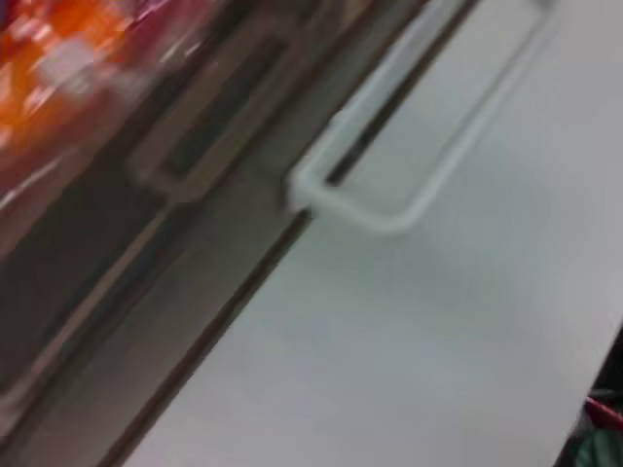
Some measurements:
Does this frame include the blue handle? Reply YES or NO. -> NO
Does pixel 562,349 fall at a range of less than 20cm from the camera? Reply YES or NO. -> NO
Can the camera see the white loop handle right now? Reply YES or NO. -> YES
